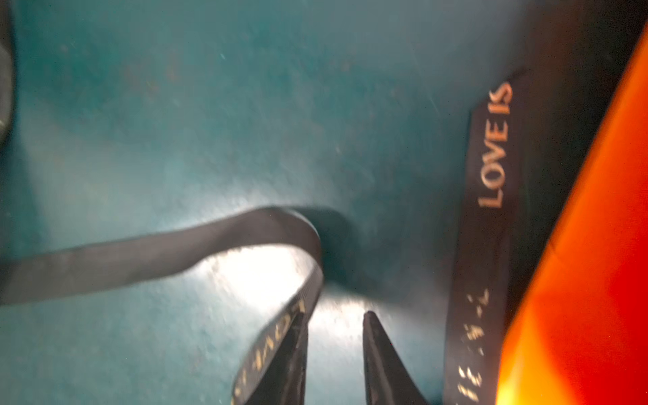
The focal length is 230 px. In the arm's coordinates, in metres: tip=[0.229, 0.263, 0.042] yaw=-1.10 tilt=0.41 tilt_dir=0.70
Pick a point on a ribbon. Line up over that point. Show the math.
Ribbon: pixel (140, 255)
Spot straight below the gripper: (330, 290)
Error right in the image ~ -0.110 m
Error up in the image ~ 0.017 m
Image right, in the arm's axes = (cos(yaw), sin(yaw)) = (cos(-1.10), sin(-1.10)) = (0.454, -0.891)
Image up, in the arm's axes = (-sin(yaw), cos(yaw)) = (0.891, 0.454)
Move = error right * image right + error up * image up = -0.110 * (0.454, -0.891) + 0.017 * (0.891, 0.454) = (-0.035, 0.106) m
Target = tip + move = (0.229, 0.263) + (-0.035, 0.106) = (0.194, 0.369) m
Length of the move = sqrt((-0.035)**2 + 0.106**2) = 0.112 m
Lined up before the move (within 0.02 m)? 0.112 >= 0.02, so no
